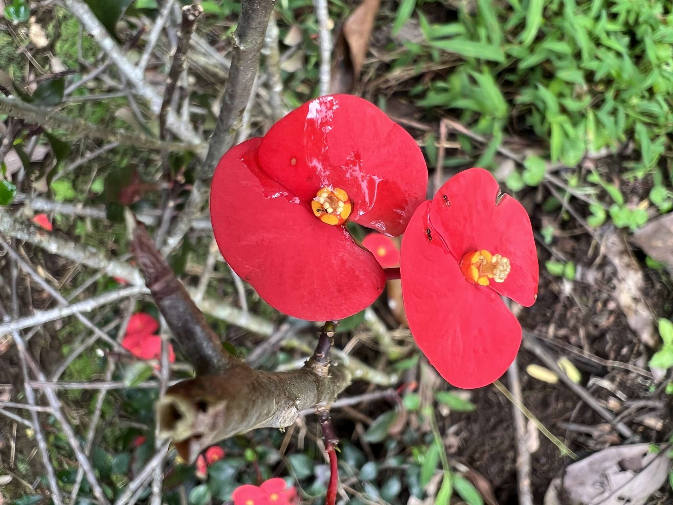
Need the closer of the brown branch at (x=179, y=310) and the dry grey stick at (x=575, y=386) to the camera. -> the brown branch
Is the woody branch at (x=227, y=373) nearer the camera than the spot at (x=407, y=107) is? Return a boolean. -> true
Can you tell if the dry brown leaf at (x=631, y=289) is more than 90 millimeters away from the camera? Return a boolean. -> true
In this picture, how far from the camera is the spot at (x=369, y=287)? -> 96 millimeters
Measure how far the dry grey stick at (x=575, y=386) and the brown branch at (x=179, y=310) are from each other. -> 163 millimeters
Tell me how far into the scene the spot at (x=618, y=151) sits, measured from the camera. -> 207 millimeters
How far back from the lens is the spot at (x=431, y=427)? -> 193 millimeters
